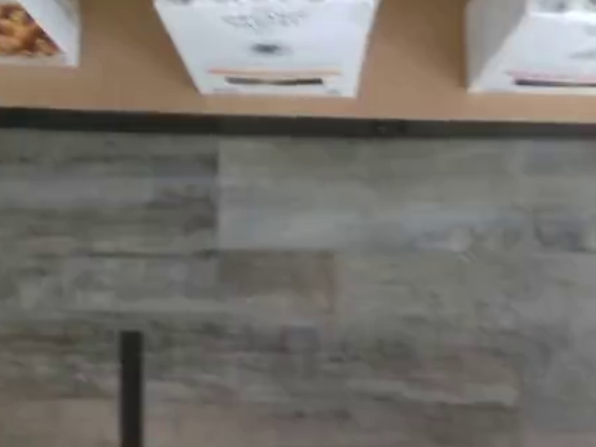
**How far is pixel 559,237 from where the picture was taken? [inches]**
26.9 inches

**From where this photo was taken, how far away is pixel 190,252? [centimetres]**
69.0 centimetres

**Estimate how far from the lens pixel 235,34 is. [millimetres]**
496 millimetres

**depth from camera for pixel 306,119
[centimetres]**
67.9 centimetres

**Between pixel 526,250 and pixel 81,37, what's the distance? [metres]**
0.395 metres

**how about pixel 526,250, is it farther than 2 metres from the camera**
No

